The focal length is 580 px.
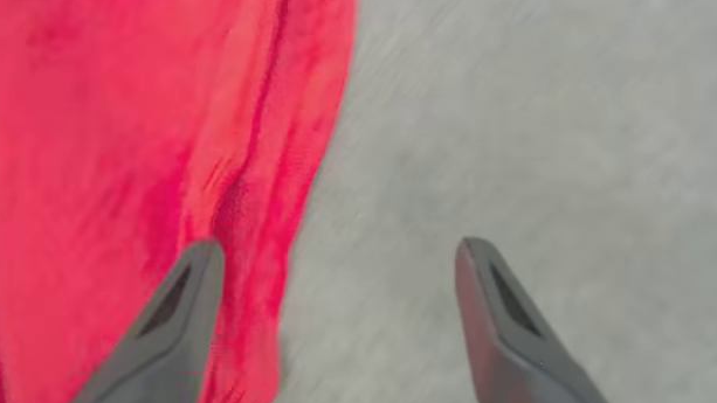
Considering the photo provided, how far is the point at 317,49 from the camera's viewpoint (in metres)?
0.243

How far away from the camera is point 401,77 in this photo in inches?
9.82

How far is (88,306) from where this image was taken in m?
0.222

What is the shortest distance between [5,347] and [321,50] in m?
0.172

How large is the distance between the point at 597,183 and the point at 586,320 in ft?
0.188

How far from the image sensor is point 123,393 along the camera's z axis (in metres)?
0.074

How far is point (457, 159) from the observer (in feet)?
0.815

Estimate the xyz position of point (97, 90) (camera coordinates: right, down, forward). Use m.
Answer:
(-0.110, -0.046, 0.233)

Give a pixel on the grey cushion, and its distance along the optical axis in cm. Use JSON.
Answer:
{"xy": [688, 88], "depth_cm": 26.0}

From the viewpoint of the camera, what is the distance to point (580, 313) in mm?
250

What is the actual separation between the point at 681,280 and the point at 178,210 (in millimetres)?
212

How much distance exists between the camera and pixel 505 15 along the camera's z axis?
0.256 meters

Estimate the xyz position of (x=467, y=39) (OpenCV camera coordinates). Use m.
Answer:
(0.048, -0.072, 0.253)

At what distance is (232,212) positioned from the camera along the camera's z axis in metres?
0.230

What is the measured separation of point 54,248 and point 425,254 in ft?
0.490
